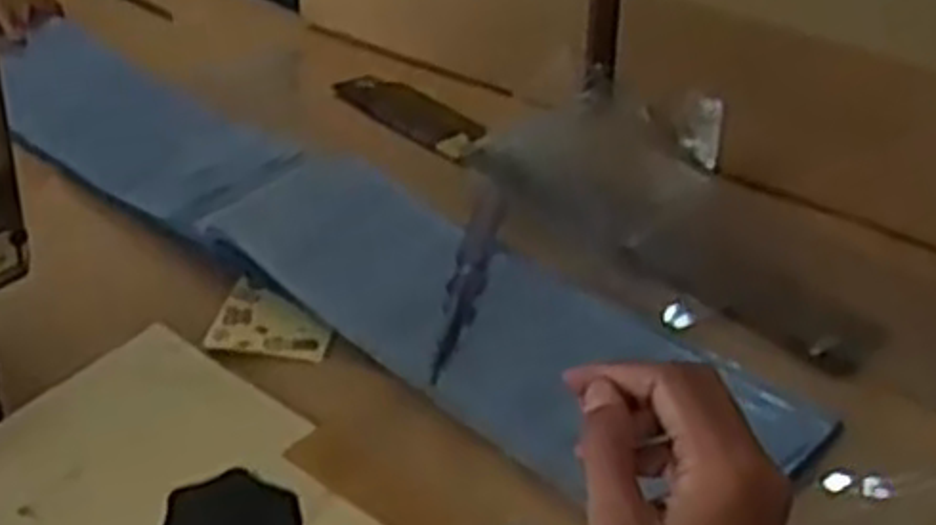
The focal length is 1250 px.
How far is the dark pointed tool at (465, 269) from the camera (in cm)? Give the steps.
Edges: (494, 182), (434, 385)
Actual size across the view ≈ 10.7 cm
Size in pixels = sqrt((494 - 434)^2 + (385 - 182)^2) = 212 px
Depth = focal length * actual size / size in pixels = 1250 * 10.7 / 212 = 63.1 cm
